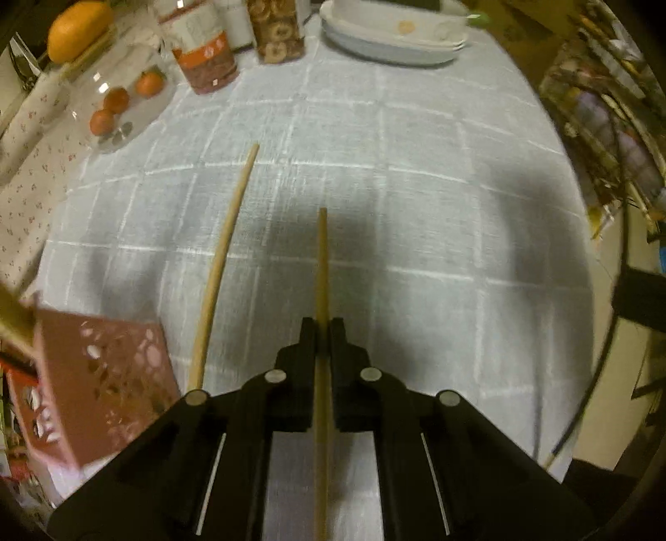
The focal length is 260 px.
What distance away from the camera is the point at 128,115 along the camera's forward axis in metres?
0.211

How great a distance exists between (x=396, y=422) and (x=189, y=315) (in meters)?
0.136

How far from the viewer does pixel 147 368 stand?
0.112 meters

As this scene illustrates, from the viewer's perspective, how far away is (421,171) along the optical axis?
0.160m

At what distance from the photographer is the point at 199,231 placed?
15.9 cm

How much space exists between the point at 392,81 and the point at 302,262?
19.1 centimetres

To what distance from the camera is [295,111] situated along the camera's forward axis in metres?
0.183

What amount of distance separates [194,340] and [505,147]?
0.924 feet

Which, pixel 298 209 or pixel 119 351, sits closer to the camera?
pixel 119 351

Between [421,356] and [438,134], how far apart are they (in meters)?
0.163

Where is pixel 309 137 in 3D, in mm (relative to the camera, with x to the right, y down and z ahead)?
(-9, -92, 174)

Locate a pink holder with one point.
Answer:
(100,375)

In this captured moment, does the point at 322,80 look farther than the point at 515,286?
Yes

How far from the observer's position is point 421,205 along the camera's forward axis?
15.4 cm

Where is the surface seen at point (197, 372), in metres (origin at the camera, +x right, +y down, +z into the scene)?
(-0.076, 0.067, 0.133)

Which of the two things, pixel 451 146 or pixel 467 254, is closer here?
pixel 467 254

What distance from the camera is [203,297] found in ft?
0.481

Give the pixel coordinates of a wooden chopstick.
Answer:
(321, 266)

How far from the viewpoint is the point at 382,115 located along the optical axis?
0.177 m

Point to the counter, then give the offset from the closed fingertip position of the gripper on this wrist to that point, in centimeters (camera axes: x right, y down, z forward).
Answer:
(437, 200), offset (7.7, -7.6, 2.3)
